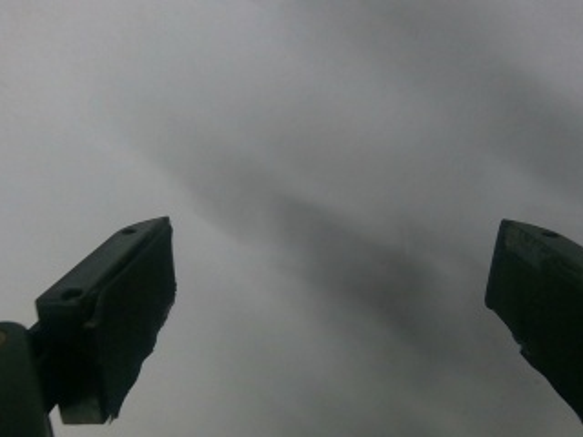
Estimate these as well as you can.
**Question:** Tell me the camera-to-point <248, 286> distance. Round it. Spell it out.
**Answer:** fourteen centimetres

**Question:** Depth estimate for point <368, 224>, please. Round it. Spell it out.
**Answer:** thirteen centimetres

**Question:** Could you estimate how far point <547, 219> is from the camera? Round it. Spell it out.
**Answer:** twelve centimetres

